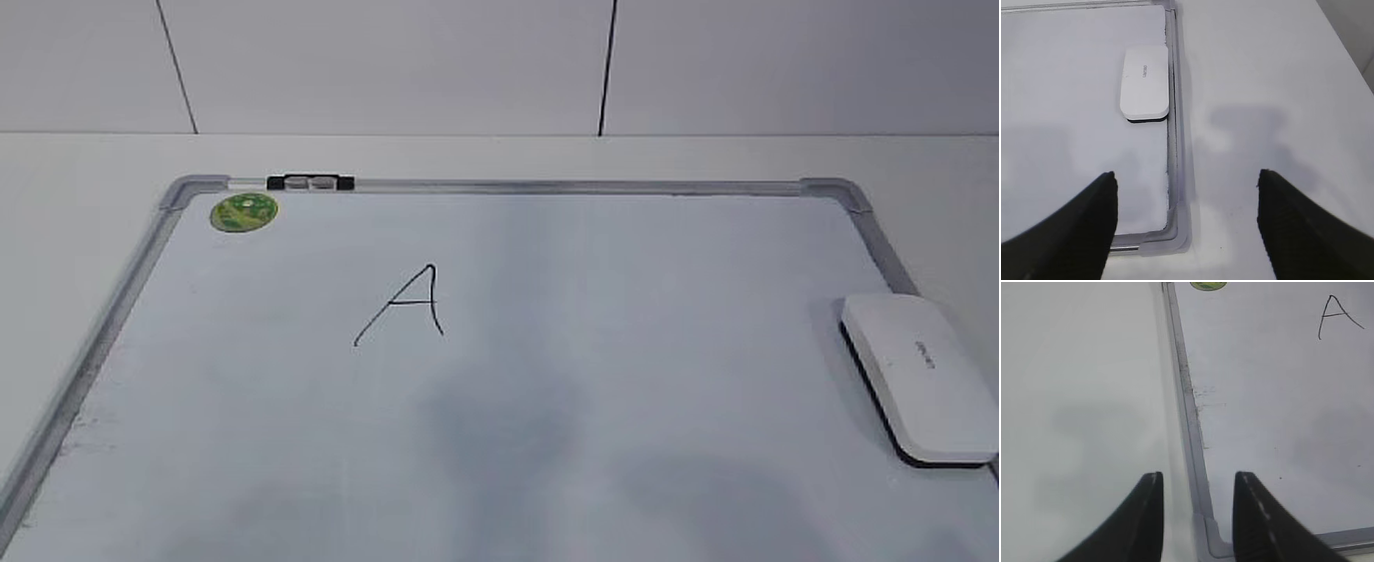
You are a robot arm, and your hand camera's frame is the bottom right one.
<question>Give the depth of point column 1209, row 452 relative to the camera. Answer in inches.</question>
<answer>Looks like 14.5 in.</answer>
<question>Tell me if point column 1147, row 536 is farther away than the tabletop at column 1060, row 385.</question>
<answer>no</answer>
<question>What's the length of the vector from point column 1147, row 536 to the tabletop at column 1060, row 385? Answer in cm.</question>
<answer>Best guess: 38.3 cm.</answer>
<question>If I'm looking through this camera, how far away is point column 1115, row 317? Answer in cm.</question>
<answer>It's 50.6 cm away.</answer>
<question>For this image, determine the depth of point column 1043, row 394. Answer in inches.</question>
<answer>Approximately 16.9 in.</answer>
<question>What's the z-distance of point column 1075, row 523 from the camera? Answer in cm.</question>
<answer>Maybe 34.0 cm.</answer>
